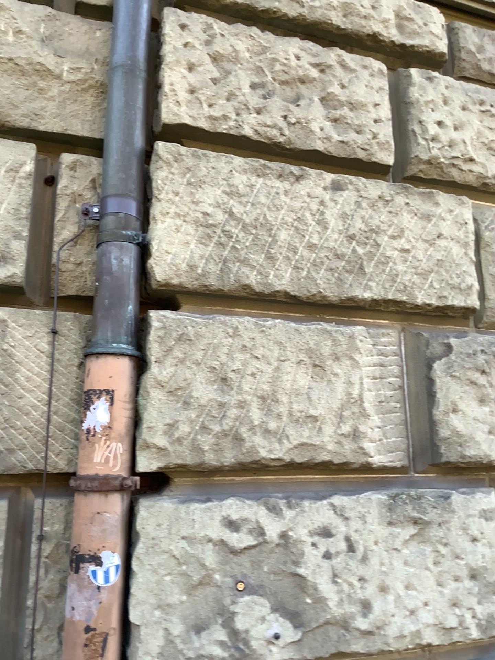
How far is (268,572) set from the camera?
1.46 m

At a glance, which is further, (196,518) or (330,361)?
(330,361)

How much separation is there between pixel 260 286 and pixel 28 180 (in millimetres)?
762

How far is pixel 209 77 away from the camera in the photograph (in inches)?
68.4

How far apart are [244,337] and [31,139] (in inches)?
36.0

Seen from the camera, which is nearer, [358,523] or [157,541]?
[157,541]

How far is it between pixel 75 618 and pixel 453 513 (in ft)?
3.66

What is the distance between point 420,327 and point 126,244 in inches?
40.9

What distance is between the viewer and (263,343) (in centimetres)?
158

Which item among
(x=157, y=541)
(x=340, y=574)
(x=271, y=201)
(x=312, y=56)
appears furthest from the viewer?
(x=312, y=56)

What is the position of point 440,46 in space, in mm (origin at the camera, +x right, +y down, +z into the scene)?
(758, -1079, 2129)

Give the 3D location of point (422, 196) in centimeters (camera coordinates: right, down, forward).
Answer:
(63, -45, 194)

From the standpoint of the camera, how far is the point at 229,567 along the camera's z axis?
1.43 meters

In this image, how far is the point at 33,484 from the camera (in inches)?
58.5

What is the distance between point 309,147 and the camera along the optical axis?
1821 millimetres

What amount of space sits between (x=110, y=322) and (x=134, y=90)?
70 centimetres

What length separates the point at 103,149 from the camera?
166 cm

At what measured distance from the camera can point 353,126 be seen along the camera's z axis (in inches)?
74.5

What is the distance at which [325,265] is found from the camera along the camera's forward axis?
1730 millimetres

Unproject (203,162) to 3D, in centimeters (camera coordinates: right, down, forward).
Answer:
(-13, -48, 164)

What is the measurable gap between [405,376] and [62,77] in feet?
4.83

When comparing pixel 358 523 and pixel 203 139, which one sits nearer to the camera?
pixel 358 523

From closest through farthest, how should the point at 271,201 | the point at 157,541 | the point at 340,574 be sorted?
the point at 157,541 < the point at 340,574 < the point at 271,201
